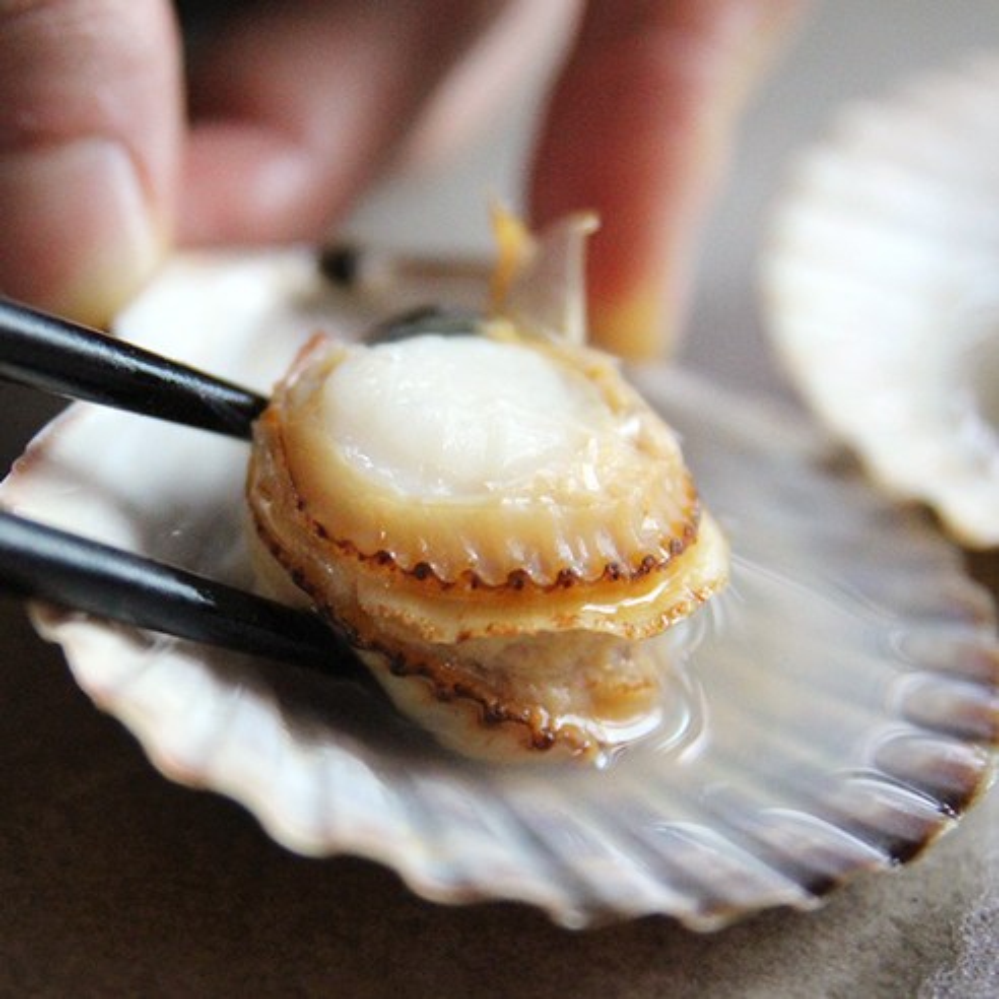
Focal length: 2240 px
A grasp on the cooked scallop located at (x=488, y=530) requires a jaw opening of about 1.5 inches.
